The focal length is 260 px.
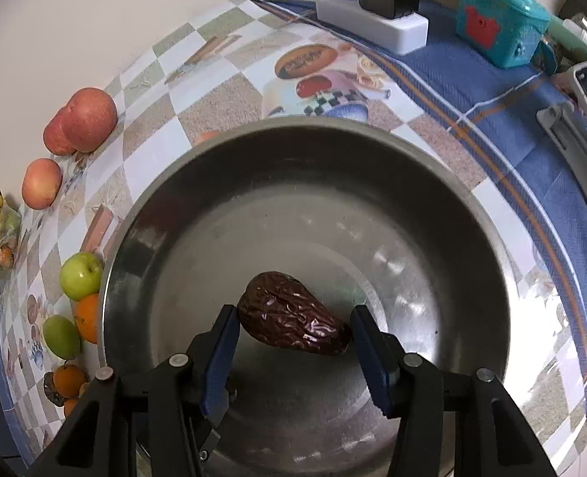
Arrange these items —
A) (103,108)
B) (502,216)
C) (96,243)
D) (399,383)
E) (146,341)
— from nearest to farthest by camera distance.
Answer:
1. (399,383)
2. (502,216)
3. (146,341)
4. (96,243)
5. (103,108)

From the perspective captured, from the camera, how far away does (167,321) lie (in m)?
0.15

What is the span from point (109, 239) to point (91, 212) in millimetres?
49

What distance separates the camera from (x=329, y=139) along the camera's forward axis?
13.1 cm

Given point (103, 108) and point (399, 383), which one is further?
point (103, 108)

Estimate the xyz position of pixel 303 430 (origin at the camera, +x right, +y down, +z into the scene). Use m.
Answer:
(0.006, 0.109, 0.118)

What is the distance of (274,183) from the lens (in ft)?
0.51

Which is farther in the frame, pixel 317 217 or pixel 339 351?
pixel 317 217

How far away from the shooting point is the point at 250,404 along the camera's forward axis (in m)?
0.13

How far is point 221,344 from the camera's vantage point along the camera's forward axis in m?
0.09

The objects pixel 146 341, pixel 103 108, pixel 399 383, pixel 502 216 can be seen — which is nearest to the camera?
pixel 399 383

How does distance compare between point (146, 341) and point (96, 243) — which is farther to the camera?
point (96, 243)

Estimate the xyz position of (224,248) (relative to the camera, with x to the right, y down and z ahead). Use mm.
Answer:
(-43, 6, 157)

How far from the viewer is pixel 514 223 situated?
0.12 metres

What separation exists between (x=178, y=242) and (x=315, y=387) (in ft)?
0.41

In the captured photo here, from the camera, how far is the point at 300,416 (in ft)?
0.40

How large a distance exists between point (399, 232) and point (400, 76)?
12.3 centimetres

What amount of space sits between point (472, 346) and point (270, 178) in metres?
0.15

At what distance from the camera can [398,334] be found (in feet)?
0.40

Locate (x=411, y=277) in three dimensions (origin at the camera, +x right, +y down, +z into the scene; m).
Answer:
(0.063, 0.020, 0.126)

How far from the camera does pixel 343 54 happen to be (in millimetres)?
168

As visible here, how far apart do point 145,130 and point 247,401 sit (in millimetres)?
242

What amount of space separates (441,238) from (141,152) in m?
0.24
